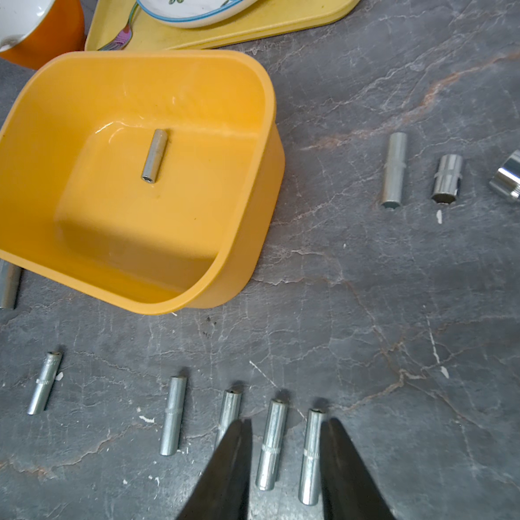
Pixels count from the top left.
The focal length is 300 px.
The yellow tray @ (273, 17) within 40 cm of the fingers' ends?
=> yes
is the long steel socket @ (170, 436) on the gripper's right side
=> no
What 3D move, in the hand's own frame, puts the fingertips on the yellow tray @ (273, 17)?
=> left: 1.2 cm; up: 15.6 cm; forward: 27.5 cm
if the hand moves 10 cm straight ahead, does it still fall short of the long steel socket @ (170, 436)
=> no
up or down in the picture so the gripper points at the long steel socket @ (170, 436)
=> down
